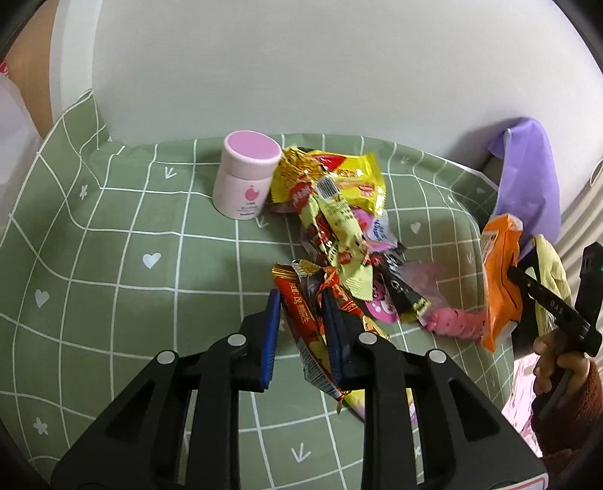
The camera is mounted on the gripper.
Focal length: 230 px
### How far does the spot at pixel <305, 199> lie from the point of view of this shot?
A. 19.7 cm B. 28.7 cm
A.

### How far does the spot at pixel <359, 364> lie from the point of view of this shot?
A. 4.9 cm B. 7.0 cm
B.

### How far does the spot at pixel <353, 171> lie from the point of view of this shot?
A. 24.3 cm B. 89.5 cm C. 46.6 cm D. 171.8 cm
A.

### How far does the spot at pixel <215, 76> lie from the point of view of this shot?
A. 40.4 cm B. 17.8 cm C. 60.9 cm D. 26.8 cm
B.

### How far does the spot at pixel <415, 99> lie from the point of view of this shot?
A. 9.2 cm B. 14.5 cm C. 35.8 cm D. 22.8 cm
D.

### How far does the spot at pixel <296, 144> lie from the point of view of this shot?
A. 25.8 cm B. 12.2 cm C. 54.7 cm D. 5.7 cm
A.

